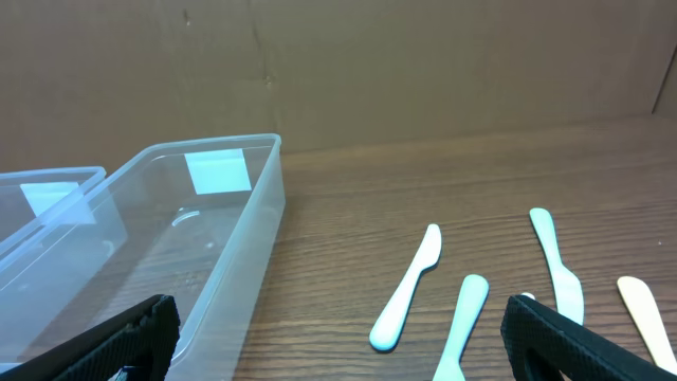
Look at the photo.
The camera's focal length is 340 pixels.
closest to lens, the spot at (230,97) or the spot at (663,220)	spot at (663,220)
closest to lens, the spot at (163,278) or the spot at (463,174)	spot at (163,278)
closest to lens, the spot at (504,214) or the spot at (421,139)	spot at (504,214)
